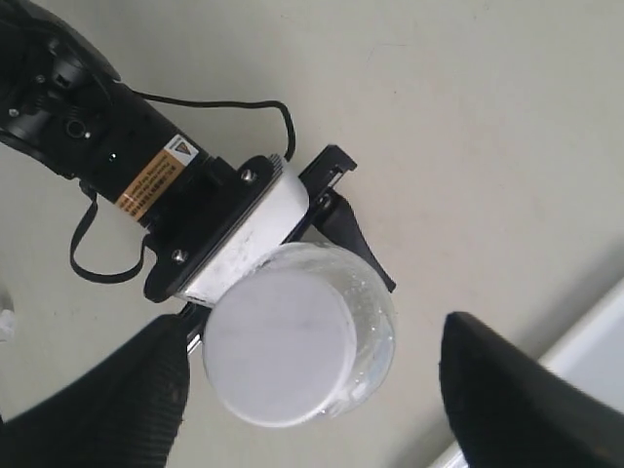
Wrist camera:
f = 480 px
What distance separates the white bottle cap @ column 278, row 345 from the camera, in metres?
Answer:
0.123 metres
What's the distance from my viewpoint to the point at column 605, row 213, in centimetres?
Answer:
34.3 centimetres
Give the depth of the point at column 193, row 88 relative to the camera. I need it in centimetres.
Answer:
40.3 centimetres
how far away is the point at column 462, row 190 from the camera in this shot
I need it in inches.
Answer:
14.2 inches
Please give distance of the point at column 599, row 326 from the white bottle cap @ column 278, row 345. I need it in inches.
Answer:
11.3 inches
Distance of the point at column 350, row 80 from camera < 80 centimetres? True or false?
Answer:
true
